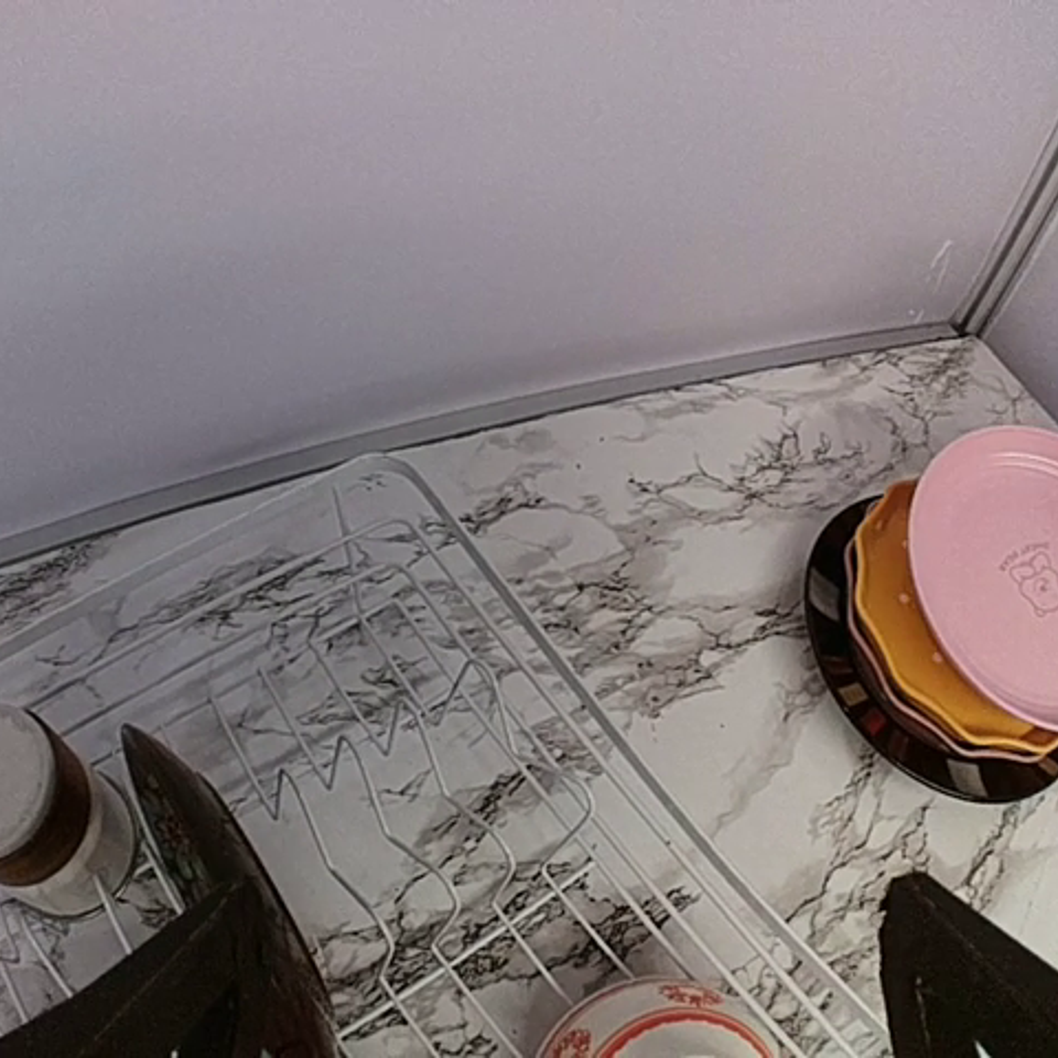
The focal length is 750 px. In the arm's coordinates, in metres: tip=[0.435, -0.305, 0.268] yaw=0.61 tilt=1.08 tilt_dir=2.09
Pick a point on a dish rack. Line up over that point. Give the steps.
Dish rack: pixel (402, 706)
Spot straight below the gripper: (488, 1004)
Error right in the image: about -0.049 m
Error up in the image: about 0.149 m
Image right, in the arm's axes = (cos(yaw), sin(yaw)) = (cos(0.61), sin(0.61)) = (0.820, 0.573)
Image up, in the arm's axes = (-sin(yaw), cos(yaw)) = (-0.573, 0.820)
Move = error right * image right + error up * image up = -0.049 * (0.820, 0.573) + 0.149 * (-0.573, 0.820) = (-0.126, 0.094) m
New position = tip + move = (0.435, -0.305) + (-0.126, 0.094) = (0.309, -0.211) m
Distance to move = sqrt((-0.126)^2 + 0.094^2) = 0.157 m
Lined up before moving (within 0.02 m)? 0.157 >= 0.02, so no
